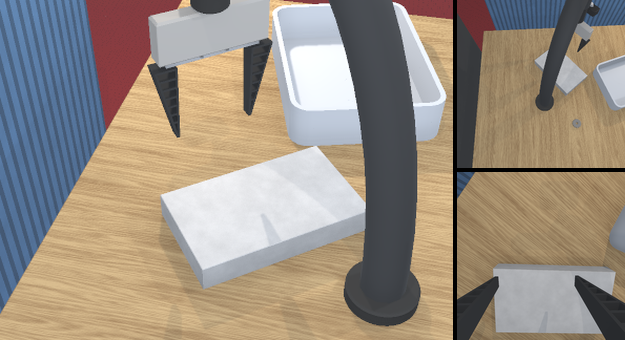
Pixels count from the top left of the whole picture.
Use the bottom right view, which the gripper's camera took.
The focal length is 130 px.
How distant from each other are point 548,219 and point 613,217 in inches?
5.30

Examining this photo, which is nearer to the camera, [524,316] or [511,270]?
[511,270]

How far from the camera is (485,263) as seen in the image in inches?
11.39

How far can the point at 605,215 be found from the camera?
272 millimetres

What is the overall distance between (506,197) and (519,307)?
220 millimetres

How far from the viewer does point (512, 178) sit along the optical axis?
25.3cm

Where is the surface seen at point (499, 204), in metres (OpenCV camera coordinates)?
(-0.082, -0.102, 0.263)

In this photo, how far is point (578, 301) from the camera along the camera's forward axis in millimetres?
272

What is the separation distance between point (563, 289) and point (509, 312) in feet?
0.397

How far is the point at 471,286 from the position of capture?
11.83 inches

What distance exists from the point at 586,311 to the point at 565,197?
0.238 metres

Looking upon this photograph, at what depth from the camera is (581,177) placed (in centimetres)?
25.5

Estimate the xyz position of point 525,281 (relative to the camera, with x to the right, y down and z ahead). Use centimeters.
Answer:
(-3.0, 5.0, 26.0)

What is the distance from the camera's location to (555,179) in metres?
0.255

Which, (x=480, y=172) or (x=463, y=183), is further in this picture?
(x=463, y=183)

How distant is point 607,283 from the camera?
0.264 m

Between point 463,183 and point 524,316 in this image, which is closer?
point 524,316
